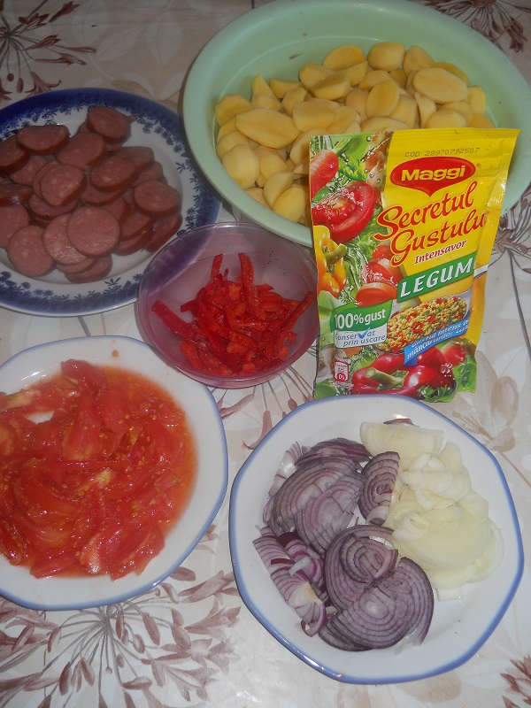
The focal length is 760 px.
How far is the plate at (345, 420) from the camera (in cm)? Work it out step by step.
Opposite edges: (228, 539), (522, 539)
True size ≈ 21.3 cm
Apparent size = 522 - 228 = 294 px
Depth = focal length · true size / apparent size = 760 · 21.3 / 294 = 55.1 cm
